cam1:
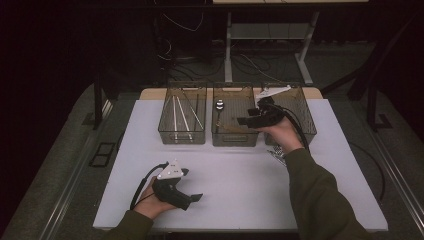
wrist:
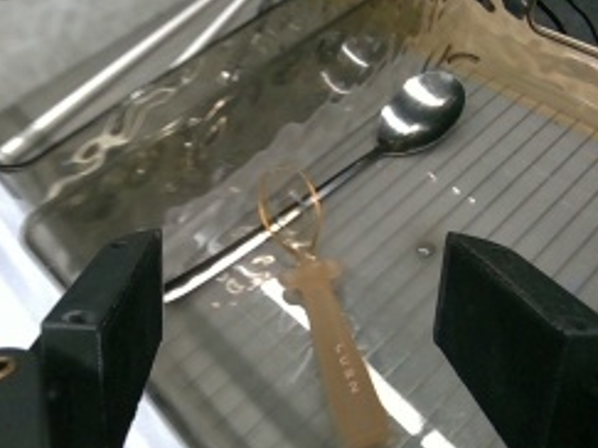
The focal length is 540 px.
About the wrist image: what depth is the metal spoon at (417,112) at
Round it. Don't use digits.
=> eleven inches
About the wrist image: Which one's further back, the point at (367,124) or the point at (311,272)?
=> the point at (367,124)
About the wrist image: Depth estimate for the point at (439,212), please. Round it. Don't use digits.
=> ten inches
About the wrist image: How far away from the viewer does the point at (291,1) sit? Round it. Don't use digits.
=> nine inches
